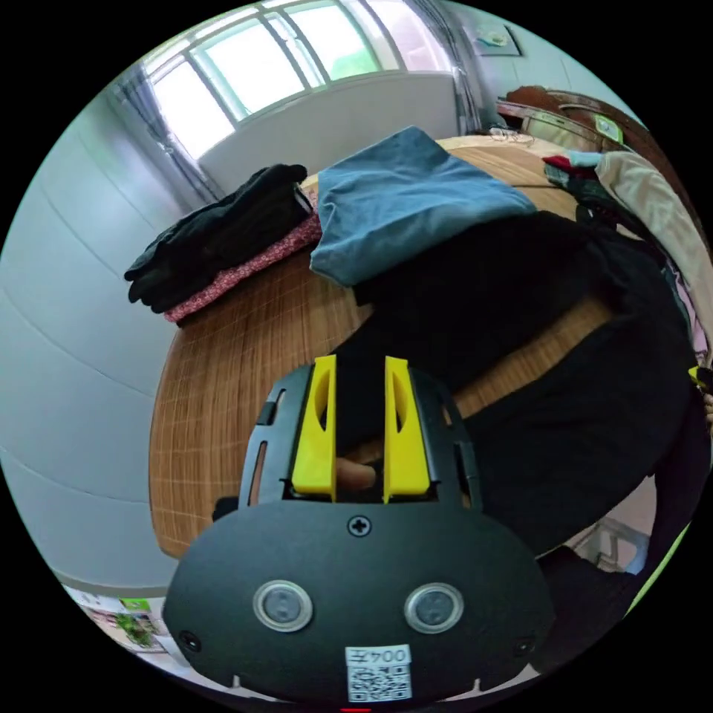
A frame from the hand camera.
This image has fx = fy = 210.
- What's the distance to the point at x=206, y=507 from the camera position?
- 333 mm
- How far into the scene is the point at x=389, y=255, counting from the camera?
- 292 mm
- Is it more than 910 mm from the camera to the point at x=295, y=266? (yes/no)
- no
- Depth difference? the point at x=397, y=186 vs. the point at x=515, y=240.
- 101 mm
